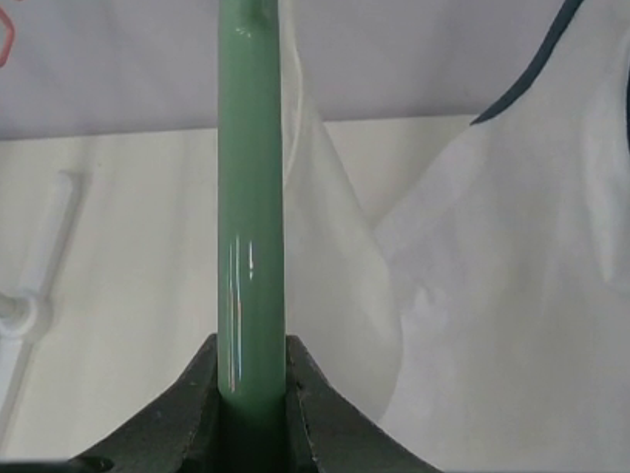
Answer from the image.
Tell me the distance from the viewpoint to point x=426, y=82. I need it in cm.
approx. 67.0 cm
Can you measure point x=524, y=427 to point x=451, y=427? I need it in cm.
approx. 10.2 cm
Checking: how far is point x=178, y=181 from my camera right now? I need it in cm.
approx. 72.6 cm
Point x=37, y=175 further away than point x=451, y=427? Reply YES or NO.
YES
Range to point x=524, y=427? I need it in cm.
approx. 37.9 cm
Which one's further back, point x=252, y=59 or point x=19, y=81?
point x=19, y=81
